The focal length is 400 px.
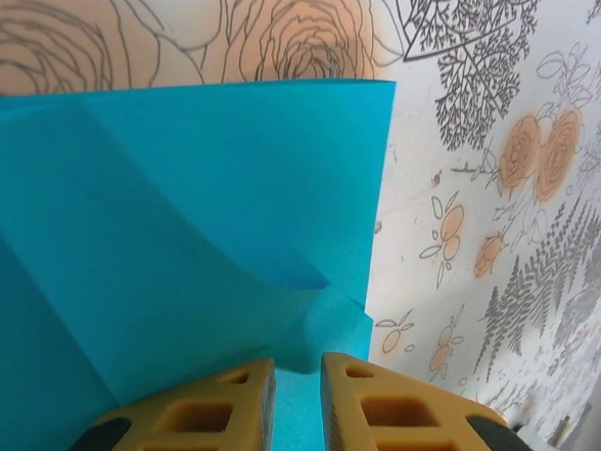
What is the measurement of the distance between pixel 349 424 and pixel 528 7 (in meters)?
0.124

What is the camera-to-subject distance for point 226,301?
0.249 feet

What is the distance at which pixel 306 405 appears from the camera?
0.103m

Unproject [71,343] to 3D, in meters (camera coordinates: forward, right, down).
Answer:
(0.059, -0.035, 0.018)

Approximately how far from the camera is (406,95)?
9.4 centimetres

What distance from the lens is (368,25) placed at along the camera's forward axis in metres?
0.079

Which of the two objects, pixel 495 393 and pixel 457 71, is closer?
pixel 457 71

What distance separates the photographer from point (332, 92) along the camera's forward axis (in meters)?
0.077

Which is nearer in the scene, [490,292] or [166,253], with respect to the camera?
[166,253]

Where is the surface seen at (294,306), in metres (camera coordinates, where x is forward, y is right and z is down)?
(0.088, -0.001, 0.018)

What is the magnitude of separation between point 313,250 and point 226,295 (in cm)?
2.2

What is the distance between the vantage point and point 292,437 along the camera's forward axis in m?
0.104

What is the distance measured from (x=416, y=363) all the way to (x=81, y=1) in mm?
144

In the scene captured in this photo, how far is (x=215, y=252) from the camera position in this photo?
7.1 centimetres

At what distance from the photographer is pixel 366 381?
0.076 meters

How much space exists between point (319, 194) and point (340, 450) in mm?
46

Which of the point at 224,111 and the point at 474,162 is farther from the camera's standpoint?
the point at 474,162

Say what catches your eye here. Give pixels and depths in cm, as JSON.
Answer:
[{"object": "paper", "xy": [170, 234], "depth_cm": 6.4}]
